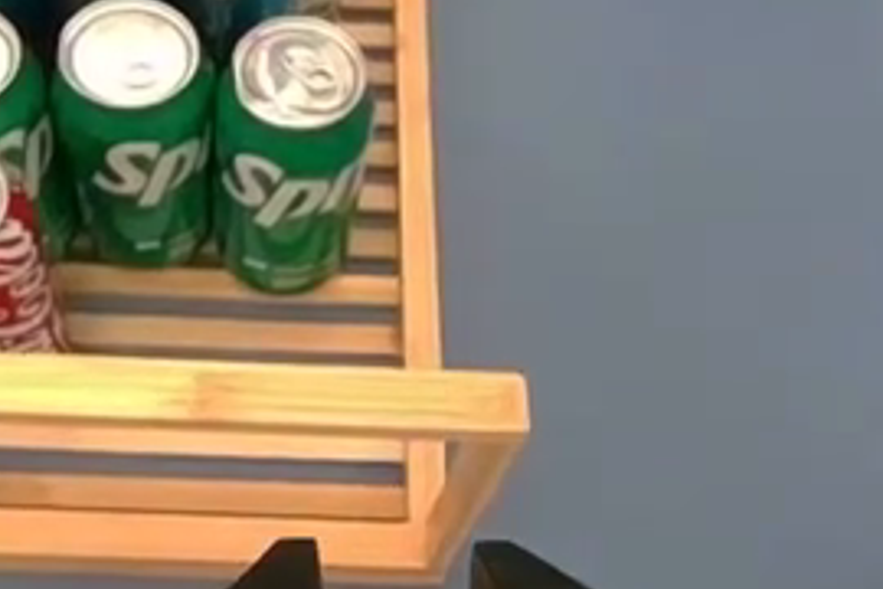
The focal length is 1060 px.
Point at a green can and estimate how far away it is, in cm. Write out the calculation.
Pixel: (299, 103)
Edge pixels: (217, 155), (364, 155)
Span in pixels = 364 − 217 = 147 px
Physical span ≈ 5.9 cm
Distance from the camera = focal length × physical span / span in pixels = 1060 × 5.9 / 147 = 42.5 cm
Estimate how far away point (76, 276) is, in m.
0.51
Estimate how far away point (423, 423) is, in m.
0.31
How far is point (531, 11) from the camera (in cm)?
60.3
